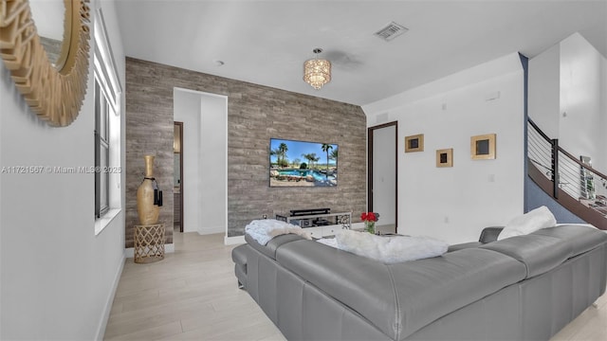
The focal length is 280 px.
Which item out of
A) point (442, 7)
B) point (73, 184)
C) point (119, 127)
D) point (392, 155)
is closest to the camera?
point (73, 184)

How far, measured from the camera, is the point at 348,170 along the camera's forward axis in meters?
6.45

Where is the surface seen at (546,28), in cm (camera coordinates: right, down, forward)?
(281, -164, 328)

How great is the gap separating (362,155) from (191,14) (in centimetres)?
466

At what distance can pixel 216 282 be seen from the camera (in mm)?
3131

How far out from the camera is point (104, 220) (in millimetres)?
2502

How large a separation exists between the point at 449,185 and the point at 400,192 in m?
1.11

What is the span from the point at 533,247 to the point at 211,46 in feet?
12.9

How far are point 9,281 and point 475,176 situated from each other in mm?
5227

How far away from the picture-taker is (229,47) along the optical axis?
12.4 ft

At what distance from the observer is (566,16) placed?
120 inches

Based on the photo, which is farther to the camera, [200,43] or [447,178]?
[447,178]

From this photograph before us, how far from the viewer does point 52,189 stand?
1077mm

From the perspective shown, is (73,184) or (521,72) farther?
(521,72)

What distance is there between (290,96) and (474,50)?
314cm

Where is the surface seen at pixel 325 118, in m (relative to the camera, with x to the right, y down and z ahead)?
(0.48, -1.12, 6.14)

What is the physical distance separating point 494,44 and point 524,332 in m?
3.51

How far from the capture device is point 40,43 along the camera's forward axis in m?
0.78

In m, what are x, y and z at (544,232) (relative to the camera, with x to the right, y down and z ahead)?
(1.76, 0.45, 2.07)

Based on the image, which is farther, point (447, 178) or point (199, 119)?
point (199, 119)

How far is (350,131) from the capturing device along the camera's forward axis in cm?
652

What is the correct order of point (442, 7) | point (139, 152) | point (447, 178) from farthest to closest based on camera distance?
point (447, 178)
point (139, 152)
point (442, 7)

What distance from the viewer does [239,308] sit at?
252cm
